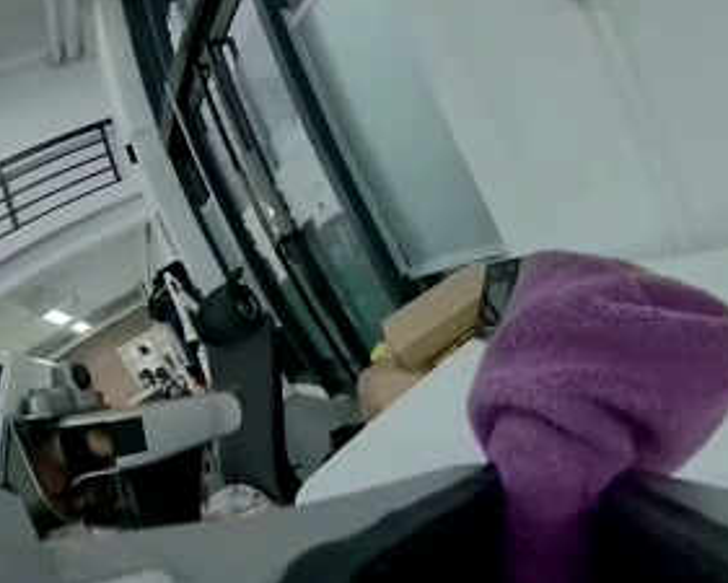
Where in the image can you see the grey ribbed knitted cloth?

No grey ribbed knitted cloth in view.

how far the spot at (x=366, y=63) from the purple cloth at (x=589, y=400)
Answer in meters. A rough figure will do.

1.6 metres.

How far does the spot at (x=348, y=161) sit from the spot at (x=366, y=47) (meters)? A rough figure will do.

0.5 metres.

